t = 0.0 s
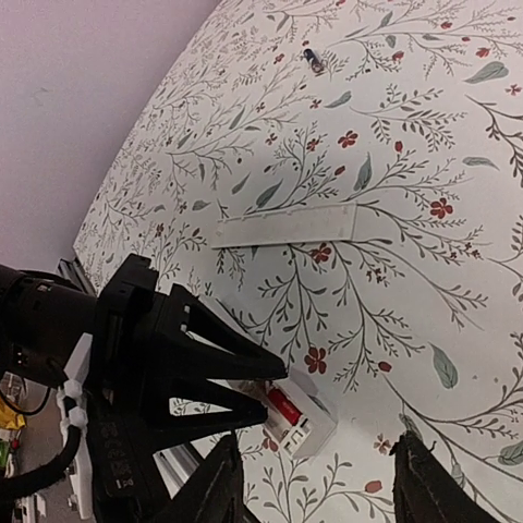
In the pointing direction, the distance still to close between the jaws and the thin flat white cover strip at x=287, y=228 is 208 millimetres.
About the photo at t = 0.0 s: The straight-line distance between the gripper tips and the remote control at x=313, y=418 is 126 millimetres.
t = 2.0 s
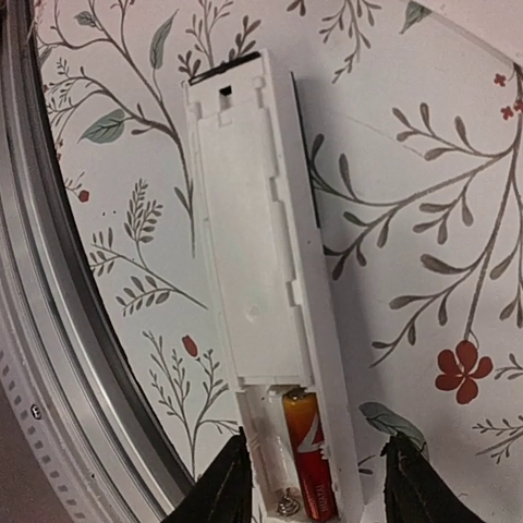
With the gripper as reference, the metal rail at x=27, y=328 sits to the left.
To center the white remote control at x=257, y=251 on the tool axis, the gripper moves 15 millimetres left and 49 millimetres up.
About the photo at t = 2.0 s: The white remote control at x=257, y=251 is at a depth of 93 millimetres.
